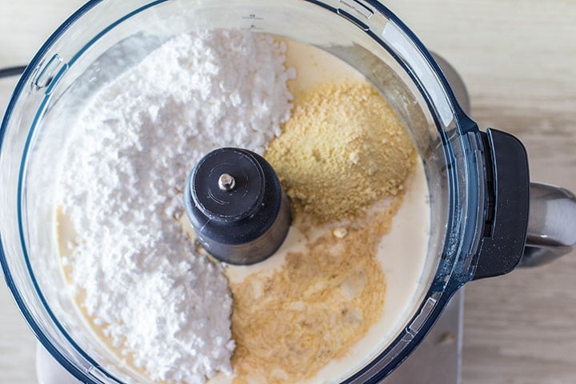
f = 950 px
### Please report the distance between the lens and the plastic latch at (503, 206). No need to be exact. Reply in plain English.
16in, roughly.

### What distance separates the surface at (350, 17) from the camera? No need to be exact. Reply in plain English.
Somewhere near 19in.

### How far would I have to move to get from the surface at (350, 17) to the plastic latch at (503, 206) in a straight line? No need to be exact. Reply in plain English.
I'd say 5in.

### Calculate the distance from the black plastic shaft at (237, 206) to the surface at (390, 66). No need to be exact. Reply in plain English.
My estimate is 5in.

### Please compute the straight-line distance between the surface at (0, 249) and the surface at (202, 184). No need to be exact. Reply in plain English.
4in or so.

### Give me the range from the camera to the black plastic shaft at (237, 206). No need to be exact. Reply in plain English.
I'd estimate 17in.

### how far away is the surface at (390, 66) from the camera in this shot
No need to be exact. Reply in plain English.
It's roughly 19in from the lens.

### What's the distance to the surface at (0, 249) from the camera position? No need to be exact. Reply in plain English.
17in from the camera.

